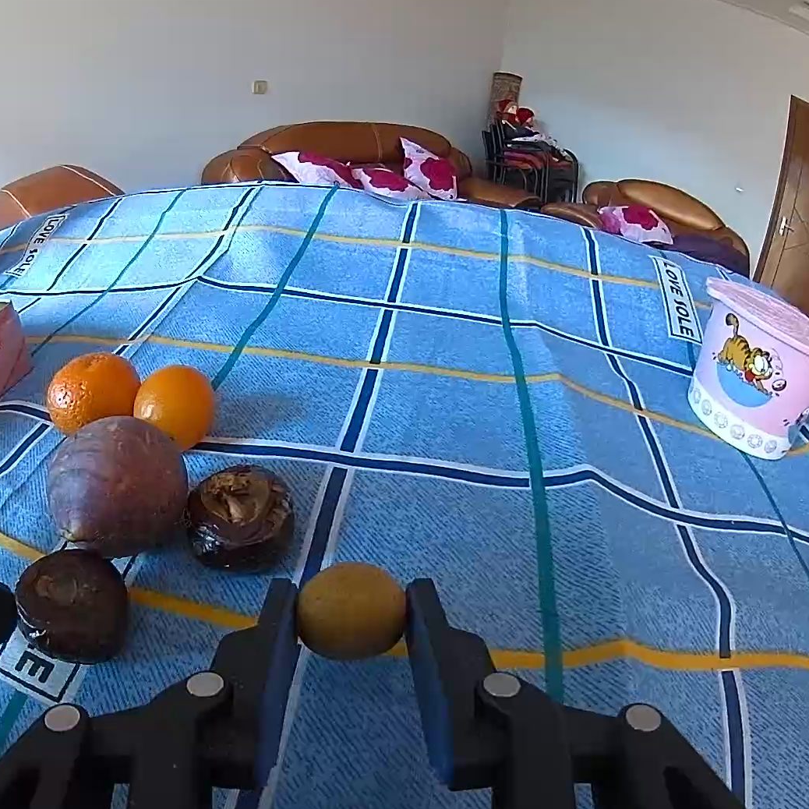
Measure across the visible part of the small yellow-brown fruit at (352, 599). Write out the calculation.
Physical span ≈ 2.4 cm
Edges: (352, 562), (352, 659)
Span in the image = 659 - 562 = 97 px
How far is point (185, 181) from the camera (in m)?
2.134
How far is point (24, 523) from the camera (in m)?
0.161
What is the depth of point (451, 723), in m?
0.071
